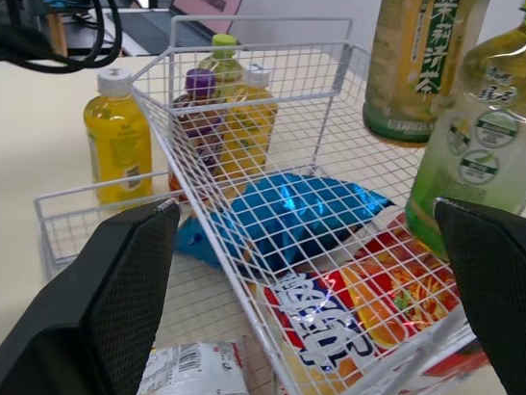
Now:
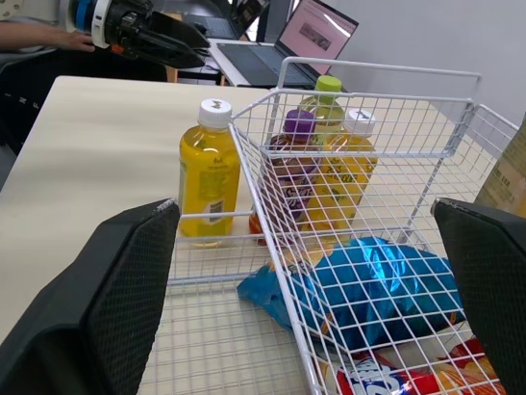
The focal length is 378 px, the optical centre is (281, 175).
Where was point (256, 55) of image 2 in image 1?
[151, 22]
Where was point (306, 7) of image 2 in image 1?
out of view
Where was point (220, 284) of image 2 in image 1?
hidden
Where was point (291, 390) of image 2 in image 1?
[230, 316]
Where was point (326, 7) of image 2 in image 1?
out of view
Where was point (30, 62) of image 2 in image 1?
out of view
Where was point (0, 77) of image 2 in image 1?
out of view
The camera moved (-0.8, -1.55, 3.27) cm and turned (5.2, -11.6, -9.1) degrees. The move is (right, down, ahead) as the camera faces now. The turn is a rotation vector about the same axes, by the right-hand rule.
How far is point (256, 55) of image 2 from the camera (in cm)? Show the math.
In image 1: (151, 22)
Lens distortion: small
Corrected for the turn = (151, 22) rotated by (-5.2, 11.6, 9.1) degrees = (256, 54)
Parallax in y = 54 - 55 = -1 px, too small to triangulate
Estimated depth ≈ 125.1 cm
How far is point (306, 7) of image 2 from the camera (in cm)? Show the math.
In image 1: out of view, so can't triangulate
Estimated depth ≈ 122.3 cm
